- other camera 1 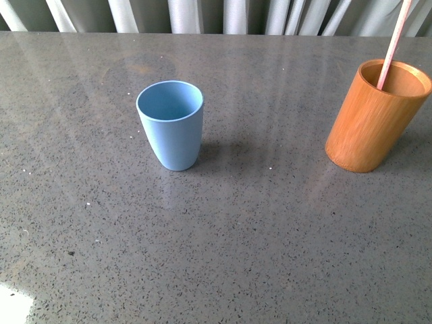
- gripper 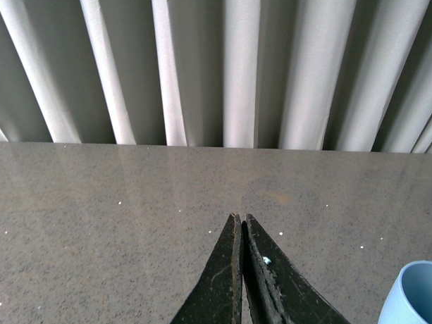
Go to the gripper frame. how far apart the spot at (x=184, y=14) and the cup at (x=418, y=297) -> About 49.0 cm, straight-line.
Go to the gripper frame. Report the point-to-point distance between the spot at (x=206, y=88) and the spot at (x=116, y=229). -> It comes to 31.7 cm.
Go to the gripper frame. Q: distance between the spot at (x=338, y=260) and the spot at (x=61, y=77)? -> Around 58.8 cm, point to point.
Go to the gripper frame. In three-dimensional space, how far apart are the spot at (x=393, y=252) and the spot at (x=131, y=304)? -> Roughly 36.5 cm.
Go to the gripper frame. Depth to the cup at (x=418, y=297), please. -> Its depth is about 27.0 cm.
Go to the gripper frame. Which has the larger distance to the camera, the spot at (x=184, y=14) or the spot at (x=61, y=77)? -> The spot at (x=61, y=77) is the farther one.
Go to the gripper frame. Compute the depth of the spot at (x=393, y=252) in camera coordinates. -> Looks like 40.1 cm.
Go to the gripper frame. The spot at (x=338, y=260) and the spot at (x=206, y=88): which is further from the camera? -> That would be the spot at (x=206, y=88).
